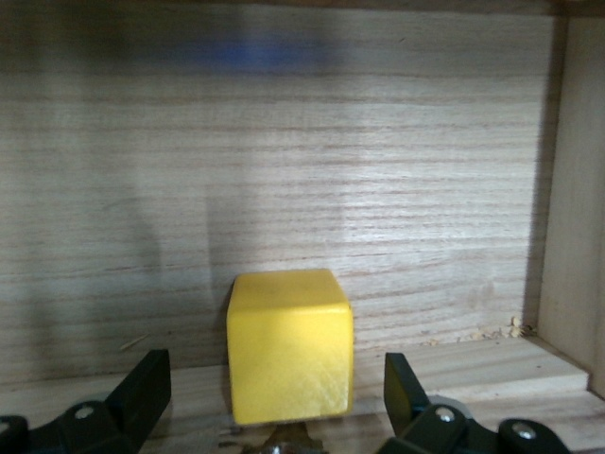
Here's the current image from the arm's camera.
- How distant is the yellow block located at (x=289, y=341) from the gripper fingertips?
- 2.5 centimetres
